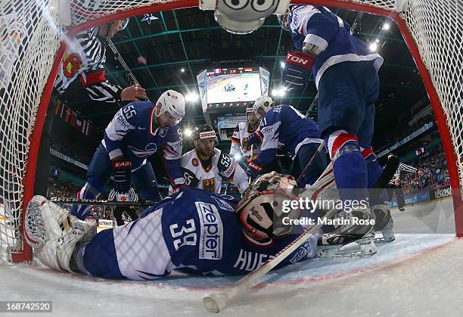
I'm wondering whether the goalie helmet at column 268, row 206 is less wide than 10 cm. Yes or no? No.
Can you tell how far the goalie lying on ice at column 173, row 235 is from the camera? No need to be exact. The estimated depth of the goalie lying on ice at column 173, row 235 from the camera is 185 cm.
